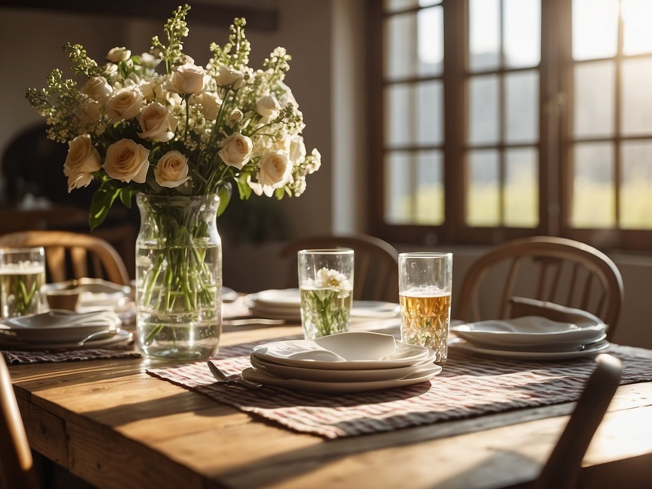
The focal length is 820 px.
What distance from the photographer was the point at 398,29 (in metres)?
4.44

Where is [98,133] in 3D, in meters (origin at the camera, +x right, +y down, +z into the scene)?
(-0.37, -0.18, 1.32)

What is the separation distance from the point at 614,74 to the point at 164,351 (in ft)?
8.91

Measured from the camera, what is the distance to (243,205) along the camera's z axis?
4.85 meters

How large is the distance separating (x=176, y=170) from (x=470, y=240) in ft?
9.81

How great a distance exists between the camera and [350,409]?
104cm

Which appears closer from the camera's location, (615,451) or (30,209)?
(615,451)

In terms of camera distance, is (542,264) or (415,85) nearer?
(542,264)

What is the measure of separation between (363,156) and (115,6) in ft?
5.25

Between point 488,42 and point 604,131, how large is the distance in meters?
0.79

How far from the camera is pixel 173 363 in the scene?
139 cm

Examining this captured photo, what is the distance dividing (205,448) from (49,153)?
6346mm

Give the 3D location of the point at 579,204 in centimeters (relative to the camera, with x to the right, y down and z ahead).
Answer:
(114, -18, 369)

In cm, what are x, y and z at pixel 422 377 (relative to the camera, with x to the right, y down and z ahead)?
(14, 19, 116)

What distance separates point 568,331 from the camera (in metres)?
1.40

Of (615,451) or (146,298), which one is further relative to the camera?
(146,298)

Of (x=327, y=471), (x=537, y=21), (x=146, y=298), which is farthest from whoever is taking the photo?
(x=537, y=21)

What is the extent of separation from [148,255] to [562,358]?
717 millimetres

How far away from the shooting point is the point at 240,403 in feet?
3.55

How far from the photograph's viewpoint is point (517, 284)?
12.2 ft

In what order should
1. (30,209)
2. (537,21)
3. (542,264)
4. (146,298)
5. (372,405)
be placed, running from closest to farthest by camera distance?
1. (372,405)
2. (146,298)
3. (542,264)
4. (537,21)
5. (30,209)

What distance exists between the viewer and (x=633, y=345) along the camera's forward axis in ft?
10.6

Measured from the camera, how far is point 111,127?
1.36 metres
